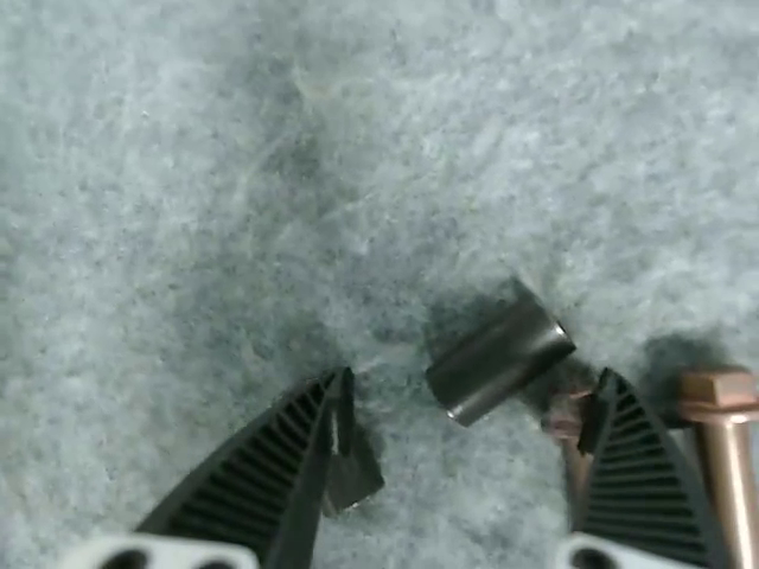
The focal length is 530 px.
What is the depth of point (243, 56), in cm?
16.5
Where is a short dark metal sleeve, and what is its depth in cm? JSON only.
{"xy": [520, 344], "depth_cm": 12.2}
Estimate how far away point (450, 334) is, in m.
0.140
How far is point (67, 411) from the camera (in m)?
0.176
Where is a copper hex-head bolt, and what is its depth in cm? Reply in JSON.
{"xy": [718, 400], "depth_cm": 11.1}
